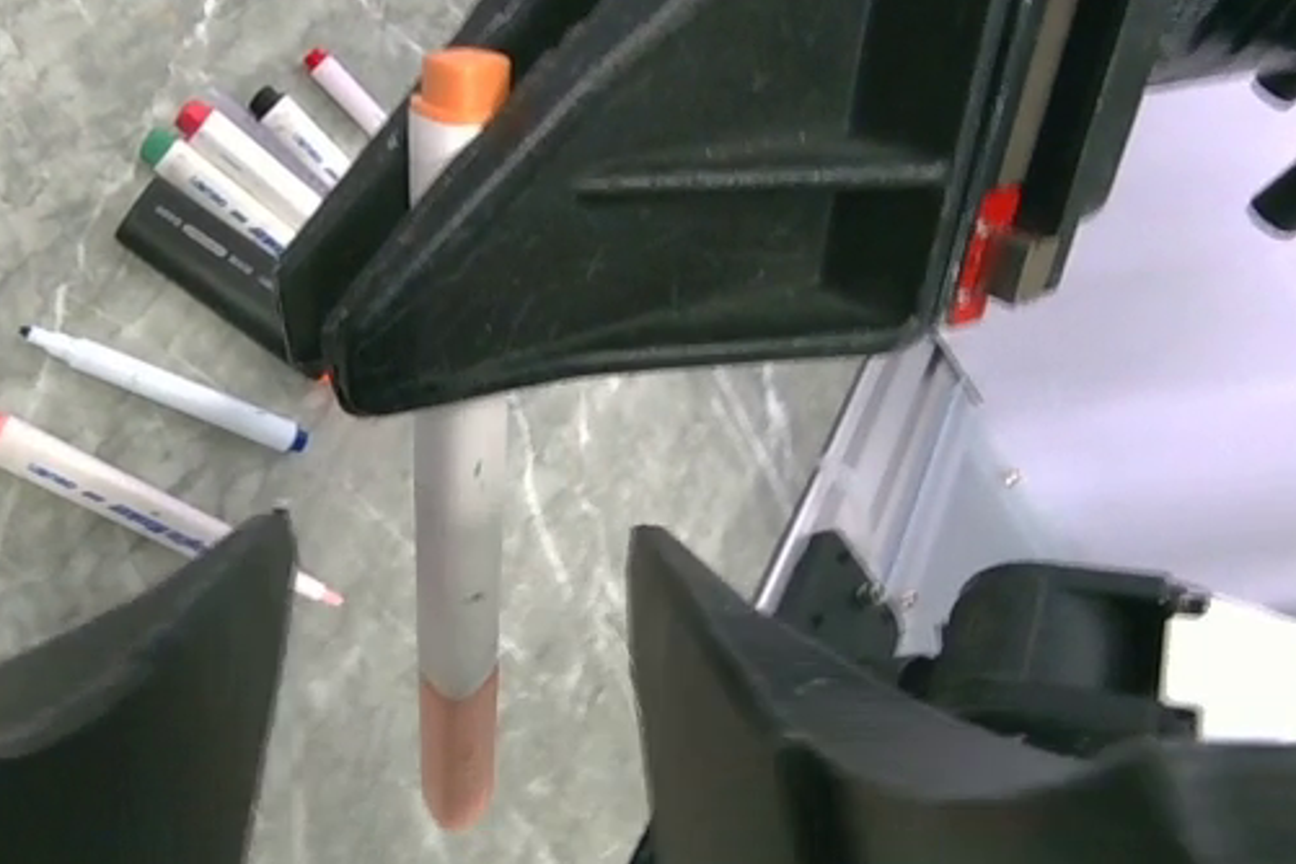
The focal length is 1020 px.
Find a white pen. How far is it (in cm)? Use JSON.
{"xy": [99, 363], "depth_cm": 27.6}
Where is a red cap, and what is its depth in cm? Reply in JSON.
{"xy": [197, 112], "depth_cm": 30.3}
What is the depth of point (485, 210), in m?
0.11
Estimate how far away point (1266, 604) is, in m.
0.61
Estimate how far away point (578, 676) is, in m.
0.36
